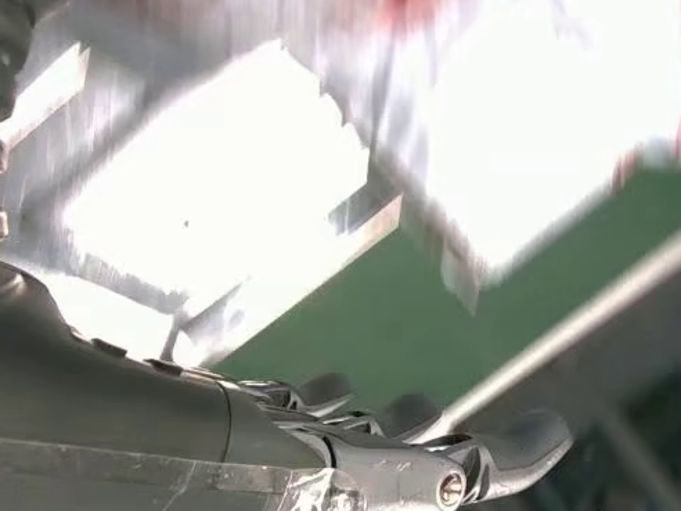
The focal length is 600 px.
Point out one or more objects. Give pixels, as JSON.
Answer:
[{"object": "parcel", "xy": [575, 111]}]

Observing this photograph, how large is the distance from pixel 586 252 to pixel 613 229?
0.113 feet

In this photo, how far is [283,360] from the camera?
0.488 m

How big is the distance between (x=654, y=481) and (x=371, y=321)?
2503 mm

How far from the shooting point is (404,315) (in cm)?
51.2

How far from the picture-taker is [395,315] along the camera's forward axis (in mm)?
507

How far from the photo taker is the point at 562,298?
60.4 cm

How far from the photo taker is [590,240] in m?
0.548

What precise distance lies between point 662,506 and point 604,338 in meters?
0.763

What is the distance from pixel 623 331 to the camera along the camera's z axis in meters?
2.666

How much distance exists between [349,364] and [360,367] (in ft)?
0.053

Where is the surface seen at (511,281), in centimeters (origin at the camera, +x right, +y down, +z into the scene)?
(16.0, 2.5, 54.3)

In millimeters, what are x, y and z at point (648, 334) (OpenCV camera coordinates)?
(1432, 367, 2613)

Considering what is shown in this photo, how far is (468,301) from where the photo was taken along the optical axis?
0.535m

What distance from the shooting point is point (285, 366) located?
49.3 centimetres
